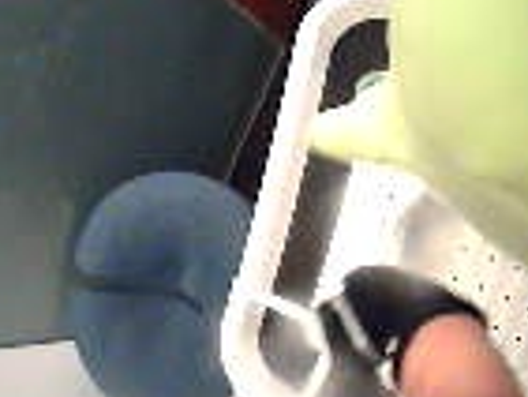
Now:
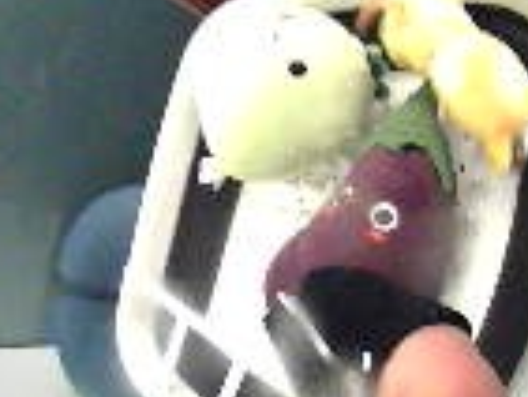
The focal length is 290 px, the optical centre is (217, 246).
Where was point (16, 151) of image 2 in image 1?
[23, 140]
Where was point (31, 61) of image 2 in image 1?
[36, 41]
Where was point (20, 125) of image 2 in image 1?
[26, 111]
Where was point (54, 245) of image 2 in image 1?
[69, 237]
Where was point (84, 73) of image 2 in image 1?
[93, 51]
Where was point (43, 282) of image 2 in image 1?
[56, 277]
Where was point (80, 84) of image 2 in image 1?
[90, 64]
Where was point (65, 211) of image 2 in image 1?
[79, 201]
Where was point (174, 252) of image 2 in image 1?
[280, 254]
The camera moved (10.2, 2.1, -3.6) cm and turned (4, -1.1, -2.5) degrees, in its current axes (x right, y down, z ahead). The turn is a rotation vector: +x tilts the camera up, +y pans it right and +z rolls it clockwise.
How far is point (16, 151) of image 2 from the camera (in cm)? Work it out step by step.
Match in image 1: (23, 140)
Lens distortion: too large to triangulate
Depth by eye ≈ 80.2 cm
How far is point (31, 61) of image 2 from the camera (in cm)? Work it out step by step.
Match in image 1: (36, 41)
Lens distortion: too large to triangulate
Depth by eye ≈ 68.5 cm
